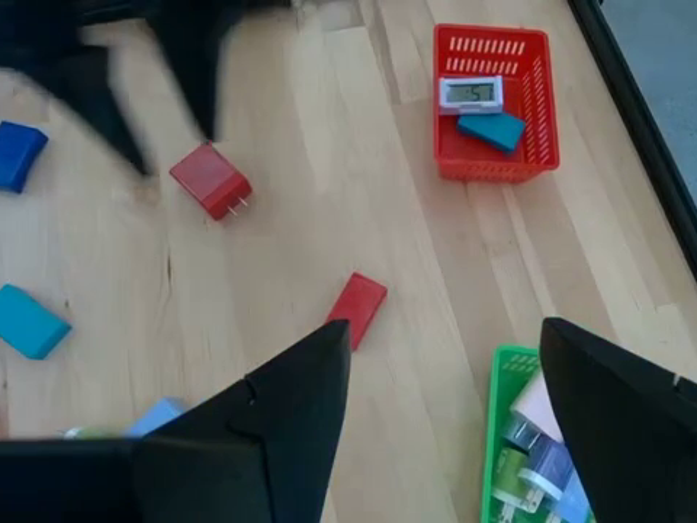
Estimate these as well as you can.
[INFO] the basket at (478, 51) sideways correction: 2.4 in right
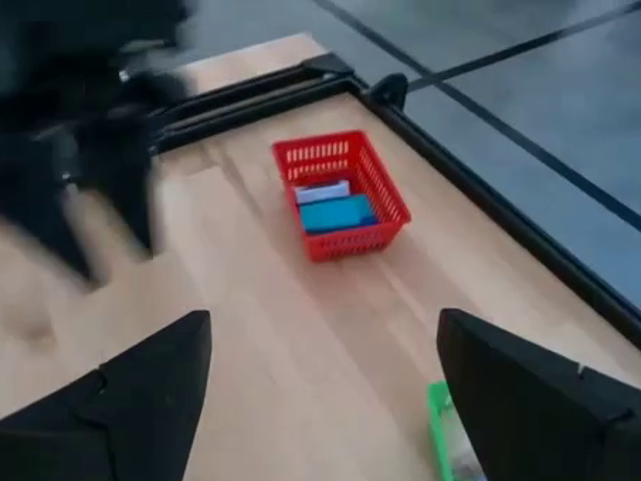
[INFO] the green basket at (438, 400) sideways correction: 4.2 in right
